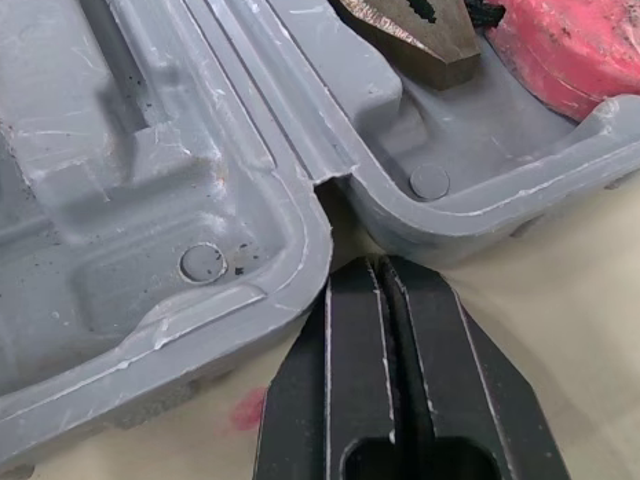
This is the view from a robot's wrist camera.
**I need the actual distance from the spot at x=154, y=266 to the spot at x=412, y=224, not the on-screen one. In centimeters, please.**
4.4 cm

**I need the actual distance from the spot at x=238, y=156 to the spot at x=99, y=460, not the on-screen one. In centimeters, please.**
5.2 cm

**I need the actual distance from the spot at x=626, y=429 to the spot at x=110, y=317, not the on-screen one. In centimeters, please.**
8.8 cm

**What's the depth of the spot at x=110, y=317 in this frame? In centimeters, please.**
8.7 cm

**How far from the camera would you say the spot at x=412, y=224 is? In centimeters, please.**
8.2 cm

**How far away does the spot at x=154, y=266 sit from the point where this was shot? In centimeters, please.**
9.2 cm

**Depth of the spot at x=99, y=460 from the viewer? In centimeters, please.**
8.3 cm

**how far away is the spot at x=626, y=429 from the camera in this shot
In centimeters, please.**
8.8 cm

